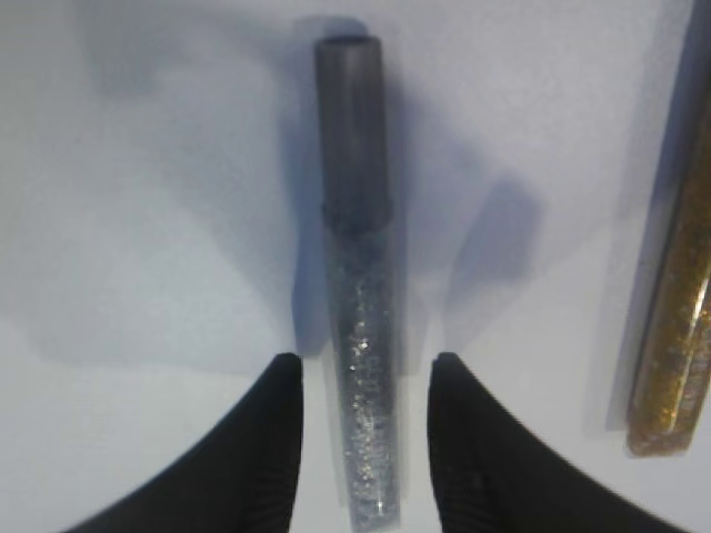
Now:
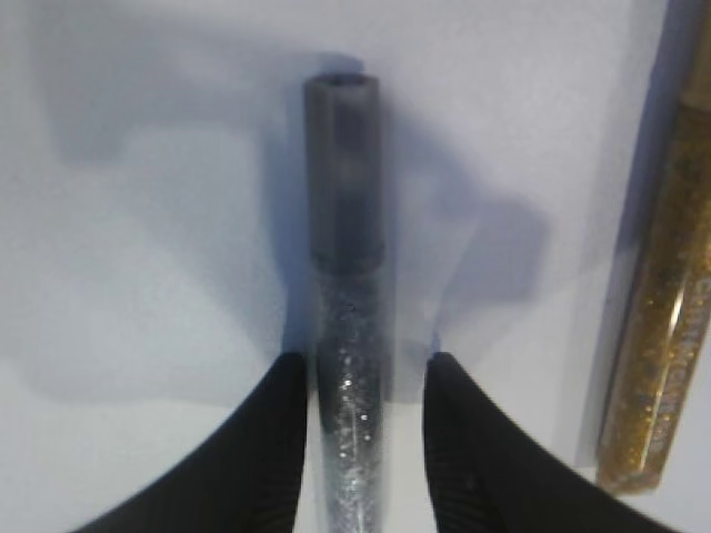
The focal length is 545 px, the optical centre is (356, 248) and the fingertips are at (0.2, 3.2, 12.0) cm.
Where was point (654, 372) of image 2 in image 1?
[687, 330]
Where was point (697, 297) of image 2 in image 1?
out of view
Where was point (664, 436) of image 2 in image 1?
[696, 395]
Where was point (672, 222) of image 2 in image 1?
[706, 179]
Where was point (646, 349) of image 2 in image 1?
[678, 307]
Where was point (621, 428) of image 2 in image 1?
[652, 387]
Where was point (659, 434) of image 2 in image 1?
[690, 393]
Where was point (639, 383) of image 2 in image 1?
[671, 342]
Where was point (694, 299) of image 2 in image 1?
out of view
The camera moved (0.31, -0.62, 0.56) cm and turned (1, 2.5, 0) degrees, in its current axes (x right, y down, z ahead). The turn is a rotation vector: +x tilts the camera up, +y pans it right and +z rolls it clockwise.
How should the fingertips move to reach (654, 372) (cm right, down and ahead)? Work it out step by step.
Match in image 1: (687, 330)
Lens distortion: small
Corrected for the turn = (687, 330) rotated by (-1, -2.5, 0) degrees = (656, 338)
Parallax in y = 338 − 372 = -34 px
Pixels from centre = 338 − 248 = 90 px
Depth = (focal length × move down − pixels from centre × move ahead) / parallax = (545 × (-0.62) − 90 × 0.56) / (-34) = (-337.9 − 50.4) / (-34) = -388.3 / (-34) = 11.4 cm
Right of the camera = (x − centre x) × depth / focal length = (654 − 356) × 11.4 / 545 = 6.2 cm
Down from the camera = (y − centre y) × depth / focal length = (372 − 248) × 11.4 / 545 = 2.6 cm
Offset = (right, down, depth) − fingertips = (6.2, 2.6, 11.4) − (0.2, 3.2, 12.0) = (6.0, -0.6, -0.6) cm
If I closed now, would that point be between the fingertips? no
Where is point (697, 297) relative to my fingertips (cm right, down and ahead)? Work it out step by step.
Match in image 1: out of view, so can't triangulate
Depth ≈ 10.6 cm
Right of the camera = (x − centre x) × depth / focal length = (697 − 356) × 10.6 / 545 = 6.6 cm
Down from the camera = (y − centre y) × depth / focal length = (297 − 248) × 10.6 / 545 = 1.0 cm
Offset = (right, down, depth) − fingertips = (6.6, 1.0, 10.6) − (0.2, 3.2, 12.0) = (6.4, -2.2, -1.4) cm
If I closed now, would that point be between the fingertips? no
